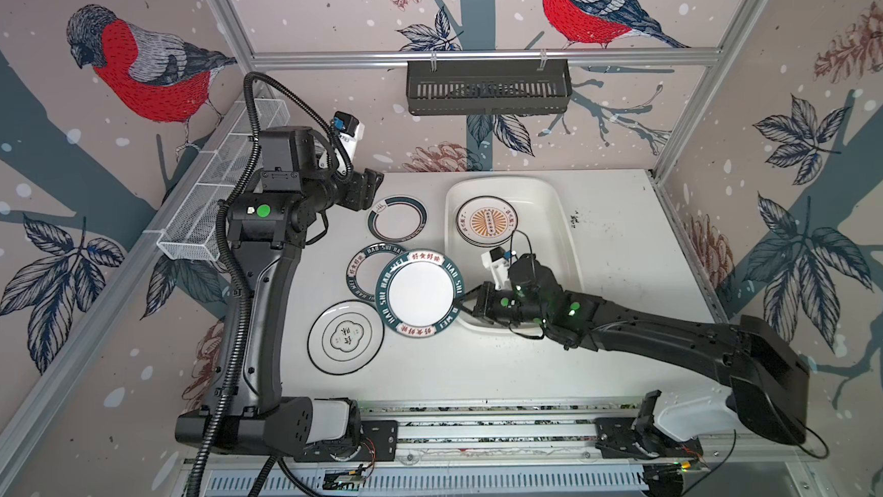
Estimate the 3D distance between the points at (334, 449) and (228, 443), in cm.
32.8
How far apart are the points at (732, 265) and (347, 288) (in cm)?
98.2
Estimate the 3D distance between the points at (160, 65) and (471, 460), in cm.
97.2
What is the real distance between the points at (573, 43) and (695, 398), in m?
0.811
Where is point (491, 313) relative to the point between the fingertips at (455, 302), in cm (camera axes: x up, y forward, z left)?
0.0, -8.0, -6.8
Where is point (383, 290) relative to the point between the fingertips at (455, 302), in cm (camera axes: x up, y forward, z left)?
2.2, 0.3, 14.6
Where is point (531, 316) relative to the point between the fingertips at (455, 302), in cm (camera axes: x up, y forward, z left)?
0.4, -11.1, -13.5
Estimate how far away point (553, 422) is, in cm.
77.9
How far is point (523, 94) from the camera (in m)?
1.072
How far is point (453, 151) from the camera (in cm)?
122.1
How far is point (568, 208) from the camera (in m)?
1.137
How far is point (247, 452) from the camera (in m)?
0.422
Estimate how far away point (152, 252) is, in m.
0.626
